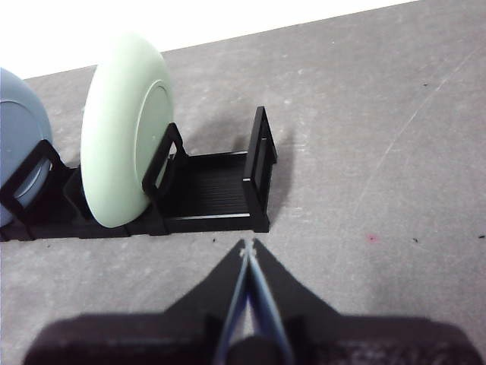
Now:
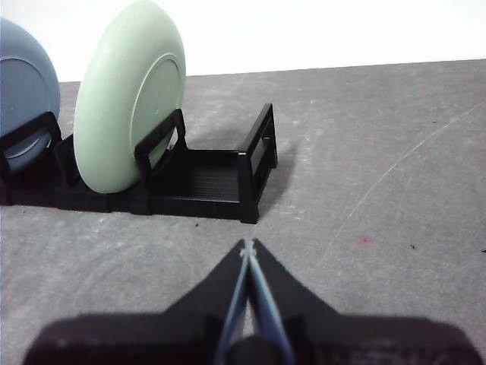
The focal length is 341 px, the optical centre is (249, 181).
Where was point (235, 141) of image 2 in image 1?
[231, 134]
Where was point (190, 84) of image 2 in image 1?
[172, 63]
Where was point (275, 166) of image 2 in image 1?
[275, 162]
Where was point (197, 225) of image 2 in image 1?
[214, 240]
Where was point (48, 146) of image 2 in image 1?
[50, 170]
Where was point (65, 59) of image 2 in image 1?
[35, 53]
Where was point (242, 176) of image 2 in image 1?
[249, 196]
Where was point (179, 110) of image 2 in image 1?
[173, 124]
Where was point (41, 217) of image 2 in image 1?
[66, 249]
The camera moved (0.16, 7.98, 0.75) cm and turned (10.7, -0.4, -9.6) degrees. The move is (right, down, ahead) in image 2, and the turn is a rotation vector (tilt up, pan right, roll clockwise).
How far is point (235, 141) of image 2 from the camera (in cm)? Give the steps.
In image 1: (231, 134)
Lens distortion: small
Corrected for the turn = (231, 134) rotated by (-10.7, 0.4, 9.6) degrees = (236, 196)
Disparity in y = 196 - 141 = 55 px
Pixels from centre = 196 - 181 = 15 px
Depth = (focal length × move down - pixels from centre × move ahead) / disparity = (341 × 7.98 - 15 × 0.75) / 55 = (2721.18 - 11.25) / 55 = 2709.93 / 55 = 49.3 cm
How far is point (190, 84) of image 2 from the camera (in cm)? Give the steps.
In image 1: (172, 63)
Lens distortion: small
Corrected for the turn = (172, 63) rotated by (-10.7, 0.4, 9.6) degrees = (193, 120)
Disparity in y = 120 - 84 = 36 px
Pixels from centre = 120 - 181 = -61 px
Depth = (focal length × move down - pixels from centre × move ahead) / disparity = (341 × 7.98 - (-61) × 0.75) / 36 = (2721.18 - (-45.75)) / 36 = 2766.93 / 36 = 76.9 cm
